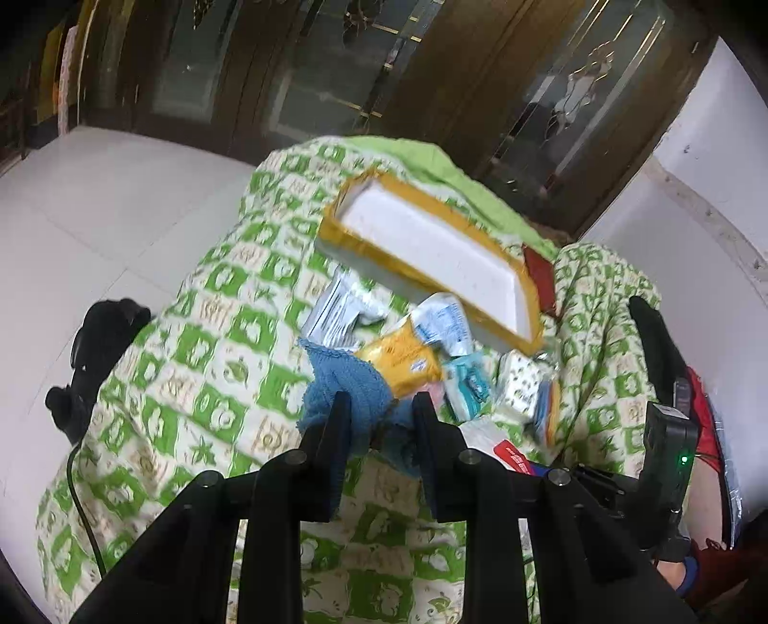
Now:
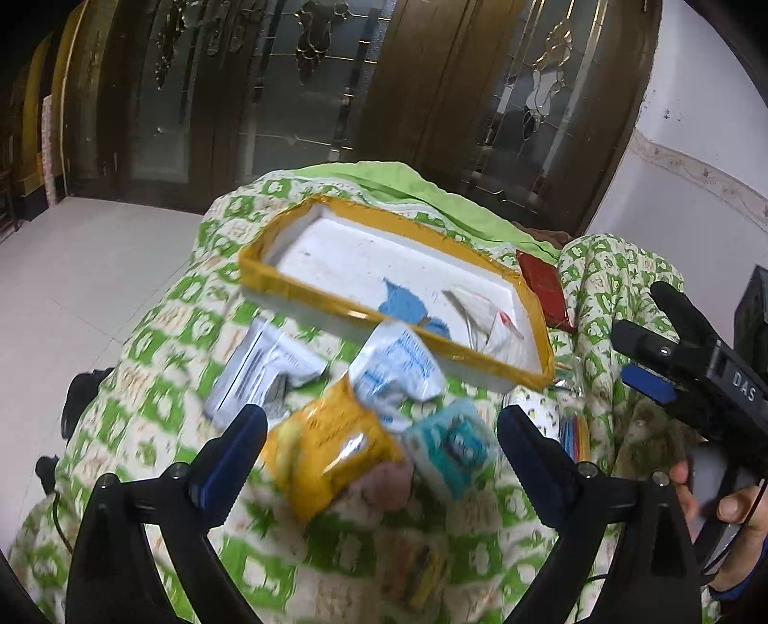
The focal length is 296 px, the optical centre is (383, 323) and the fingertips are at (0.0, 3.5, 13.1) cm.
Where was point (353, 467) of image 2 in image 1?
[415, 381]
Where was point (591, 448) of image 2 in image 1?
[560, 408]
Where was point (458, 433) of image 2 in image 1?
[473, 374]
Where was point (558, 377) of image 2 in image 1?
[541, 350]
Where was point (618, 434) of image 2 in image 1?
[581, 402]
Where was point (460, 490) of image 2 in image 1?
[473, 414]
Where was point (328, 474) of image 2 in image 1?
[399, 385]
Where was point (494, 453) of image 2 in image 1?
[492, 395]
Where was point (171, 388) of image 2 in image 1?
[260, 317]
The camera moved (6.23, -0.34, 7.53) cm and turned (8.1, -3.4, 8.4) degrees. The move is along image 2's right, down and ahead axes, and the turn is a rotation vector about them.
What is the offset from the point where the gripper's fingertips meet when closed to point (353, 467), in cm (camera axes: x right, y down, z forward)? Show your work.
Same point in image 1: (415, 381)
Lens distortion: small
With the camera's turn undone = (415, 381) rotated by (-8.1, 3.4, -8.4) degrees = (446, 420)
Shift in x = 446 - 353 = 93 px
Pixels from centre = 446 - 383 = 63 px
Depth = (focal length * move right - pixels from centre * move ahead) / shift = (296 * 6.23 - 63 * 7.53) / 93 = (1844.08 - 474.39) / 93 = 1369.69 / 93 = 14.7 cm
Right of the camera ≈ -1.6 cm
Down from the camera ≈ 7.8 cm
From the fingertips = (right, down, depth) - fingertips = (-1.6, 7.8, 14.7) - (0.0, 3.5, 13.1) = (-1.6, 4.3, 1.6) cm
Between the fingers? no
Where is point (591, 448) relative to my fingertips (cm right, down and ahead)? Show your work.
Same point in image 1: (560, 408)
Lens distortion: too large to triangulate
Depth ≈ 20.5 cm
Right of the camera ≈ 19.3 cm
Down from the camera ≈ 11.6 cm
From the fingertips = (right, down, depth) - fingertips = (19.3, 11.6, 20.5) - (0.0, 3.5, 13.1) = (19.3, 8.1, 7.4) cm
Between the fingers? no
